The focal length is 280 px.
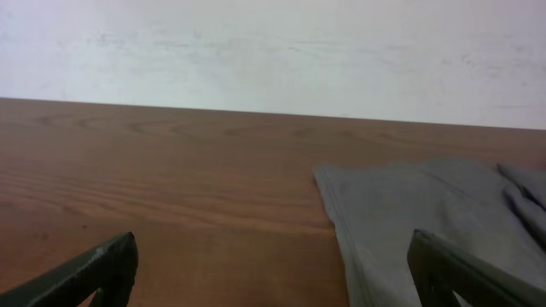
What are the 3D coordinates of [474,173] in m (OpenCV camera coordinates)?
(0.296, 0.031, 0.397)

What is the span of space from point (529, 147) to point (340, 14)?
0.423 metres

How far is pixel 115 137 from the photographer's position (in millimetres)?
500

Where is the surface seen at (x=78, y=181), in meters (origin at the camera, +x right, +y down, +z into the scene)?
(-0.273, 0.041, 0.391)

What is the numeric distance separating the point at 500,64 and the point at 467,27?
0.335 ft

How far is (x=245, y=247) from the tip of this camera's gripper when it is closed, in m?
0.220

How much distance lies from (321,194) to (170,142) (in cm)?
28.1

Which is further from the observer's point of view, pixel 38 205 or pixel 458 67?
pixel 458 67

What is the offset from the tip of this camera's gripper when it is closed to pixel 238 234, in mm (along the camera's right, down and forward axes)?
(-36, 60, 222)

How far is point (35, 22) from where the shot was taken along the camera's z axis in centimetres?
56.7

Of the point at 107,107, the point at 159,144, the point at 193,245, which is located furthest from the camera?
the point at 107,107

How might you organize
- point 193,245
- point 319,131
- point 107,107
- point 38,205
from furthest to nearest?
point 107,107
point 319,131
point 38,205
point 193,245

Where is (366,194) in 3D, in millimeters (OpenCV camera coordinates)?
(127, 56, 367)

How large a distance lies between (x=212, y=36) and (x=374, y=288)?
502 millimetres

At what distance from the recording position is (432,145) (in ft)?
1.658

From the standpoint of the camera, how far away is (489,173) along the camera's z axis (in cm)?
39.7

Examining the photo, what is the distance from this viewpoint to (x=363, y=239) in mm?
307

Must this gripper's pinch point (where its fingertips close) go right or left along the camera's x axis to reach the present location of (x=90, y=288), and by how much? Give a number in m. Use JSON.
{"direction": "left", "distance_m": 0.047}

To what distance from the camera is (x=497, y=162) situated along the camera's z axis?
0.458 m

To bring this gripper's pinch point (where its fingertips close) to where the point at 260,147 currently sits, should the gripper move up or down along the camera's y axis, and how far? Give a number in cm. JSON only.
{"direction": "up", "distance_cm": 4.2}

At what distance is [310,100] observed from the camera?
23.18 inches

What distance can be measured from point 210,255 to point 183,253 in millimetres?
29

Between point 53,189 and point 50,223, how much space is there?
0.231 ft

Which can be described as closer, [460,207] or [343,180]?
[460,207]

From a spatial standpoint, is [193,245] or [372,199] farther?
[372,199]

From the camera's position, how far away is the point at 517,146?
0.509 m

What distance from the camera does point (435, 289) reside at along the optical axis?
0.083 meters
